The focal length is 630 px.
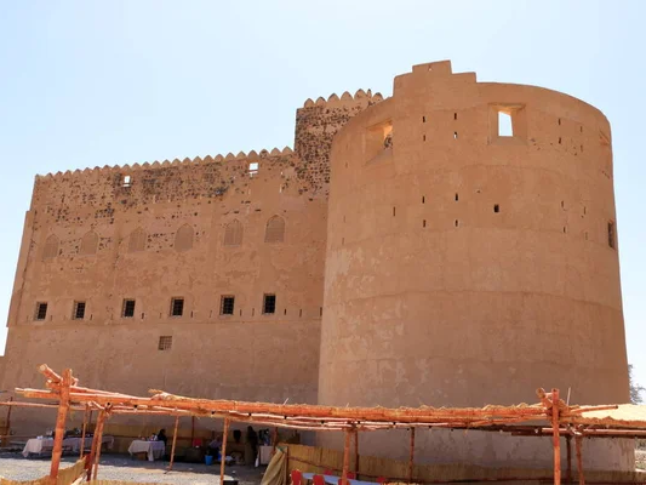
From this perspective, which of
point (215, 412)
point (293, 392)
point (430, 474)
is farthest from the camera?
point (293, 392)

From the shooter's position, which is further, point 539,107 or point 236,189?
point 236,189

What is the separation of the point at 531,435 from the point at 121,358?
46.7 feet

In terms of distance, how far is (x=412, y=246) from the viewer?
539 inches

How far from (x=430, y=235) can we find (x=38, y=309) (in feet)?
52.8

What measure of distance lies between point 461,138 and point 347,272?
401 cm

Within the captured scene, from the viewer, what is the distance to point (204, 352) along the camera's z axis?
20.0 metres

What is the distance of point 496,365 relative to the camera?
1246cm

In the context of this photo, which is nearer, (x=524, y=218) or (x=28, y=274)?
(x=524, y=218)

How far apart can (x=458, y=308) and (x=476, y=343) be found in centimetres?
79

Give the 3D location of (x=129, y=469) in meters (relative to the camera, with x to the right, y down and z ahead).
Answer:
(-4.46, 5.23, 14.61)

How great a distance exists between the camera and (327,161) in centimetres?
2028

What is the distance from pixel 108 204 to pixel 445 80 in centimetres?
1394

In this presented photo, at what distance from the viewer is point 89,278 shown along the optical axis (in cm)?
2254

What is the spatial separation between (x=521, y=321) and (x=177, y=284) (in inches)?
482

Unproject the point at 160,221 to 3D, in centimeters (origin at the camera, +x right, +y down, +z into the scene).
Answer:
(-567, -74, 2216)

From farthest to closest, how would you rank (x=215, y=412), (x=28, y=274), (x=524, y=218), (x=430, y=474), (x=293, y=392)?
(x=28, y=274), (x=293, y=392), (x=524, y=218), (x=430, y=474), (x=215, y=412)

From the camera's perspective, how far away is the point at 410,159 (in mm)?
14309

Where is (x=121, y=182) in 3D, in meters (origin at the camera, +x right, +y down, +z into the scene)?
(-7.40, -2.21, 23.38)

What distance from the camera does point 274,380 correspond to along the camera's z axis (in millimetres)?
18945

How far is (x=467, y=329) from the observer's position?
12740 mm

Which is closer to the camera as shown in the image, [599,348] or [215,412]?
[215,412]

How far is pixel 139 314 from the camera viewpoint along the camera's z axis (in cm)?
2129
